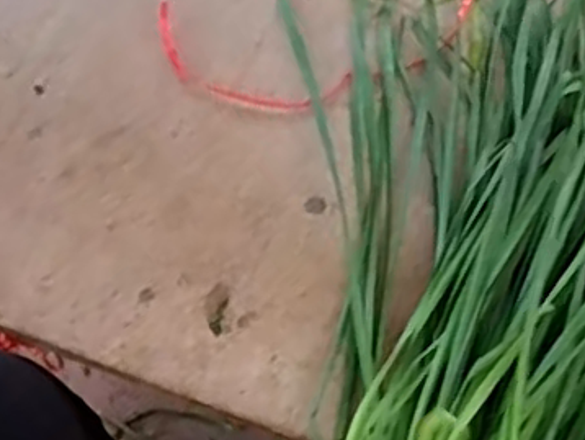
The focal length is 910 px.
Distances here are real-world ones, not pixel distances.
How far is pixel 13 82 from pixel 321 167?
0.583 feet

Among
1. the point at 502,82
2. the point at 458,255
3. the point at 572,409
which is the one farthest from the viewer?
the point at 502,82

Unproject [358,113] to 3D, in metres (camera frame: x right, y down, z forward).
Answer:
(0.037, -0.059, 0.506)

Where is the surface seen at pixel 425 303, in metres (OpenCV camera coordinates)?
(0.061, 0.038, 0.414)

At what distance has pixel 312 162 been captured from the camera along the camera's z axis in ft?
1.604

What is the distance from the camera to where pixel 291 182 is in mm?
483

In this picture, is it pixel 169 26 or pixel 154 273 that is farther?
pixel 169 26

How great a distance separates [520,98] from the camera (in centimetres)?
47.5

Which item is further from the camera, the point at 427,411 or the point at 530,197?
the point at 530,197

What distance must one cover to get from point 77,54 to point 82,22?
0.89 inches

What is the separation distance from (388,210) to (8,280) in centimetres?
19.2

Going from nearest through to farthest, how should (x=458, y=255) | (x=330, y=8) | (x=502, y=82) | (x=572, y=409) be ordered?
1. (x=572, y=409)
2. (x=458, y=255)
3. (x=502, y=82)
4. (x=330, y=8)

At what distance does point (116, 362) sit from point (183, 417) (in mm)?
394

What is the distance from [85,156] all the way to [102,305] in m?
0.090

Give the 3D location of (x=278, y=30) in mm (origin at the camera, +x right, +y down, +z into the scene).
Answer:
(-8, -111, 537)

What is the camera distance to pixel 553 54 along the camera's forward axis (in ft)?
1.627

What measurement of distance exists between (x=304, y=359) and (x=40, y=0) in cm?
26.9

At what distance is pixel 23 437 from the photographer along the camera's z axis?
1.429ft

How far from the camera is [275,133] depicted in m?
0.499

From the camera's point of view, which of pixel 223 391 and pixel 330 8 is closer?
pixel 223 391

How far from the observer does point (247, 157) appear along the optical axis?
1.609ft

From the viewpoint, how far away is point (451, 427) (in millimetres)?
379

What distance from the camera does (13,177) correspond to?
1.585 feet
